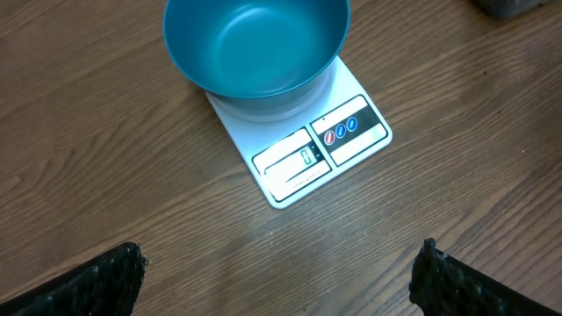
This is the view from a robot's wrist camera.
Has the spot at pixel <248, 118> got more than 70cm of space between it and the camera? Yes or no? Answer: No
What's the distance from my viewpoint to the spot at pixel <115, 152>? Answer: Roughly 34cm
How far away from the viewer does the spot at pixel <414, 18> sit? Answer: Roughly 36cm
What's the range from the camera to the spot at pixel <545, 33>? Answer: Roughly 35cm
Estimate depth: the spot at pixel <421, 96>. Answer: Roughly 33cm
Tell me how far it is between the spot at pixel <115, 152> and the spot at pixel <100, 149>. Answer: Roughly 2cm
So how far away from us is the spot at pixel <100, 149> in this picture? Answer: Roughly 34cm
